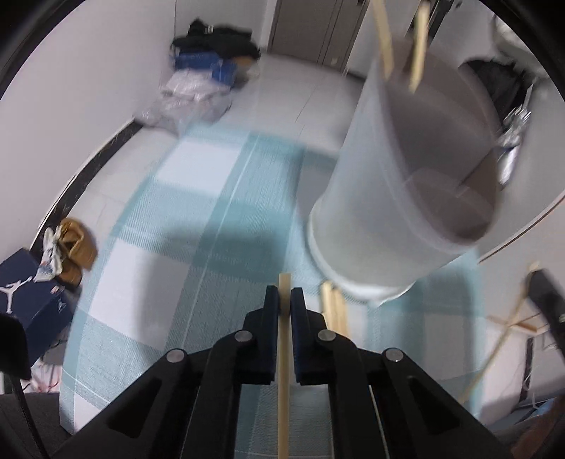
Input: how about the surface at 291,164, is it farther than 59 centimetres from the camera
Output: no
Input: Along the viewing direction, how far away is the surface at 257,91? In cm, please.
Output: Estimated at 115.2 centimetres.
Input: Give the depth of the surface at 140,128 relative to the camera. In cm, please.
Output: Estimated at 80.6 centimetres.
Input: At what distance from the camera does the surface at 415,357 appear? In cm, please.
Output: It's 15.6 centimetres away.
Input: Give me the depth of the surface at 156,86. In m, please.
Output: Close to 0.757 metres.
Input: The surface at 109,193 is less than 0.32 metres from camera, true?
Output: no
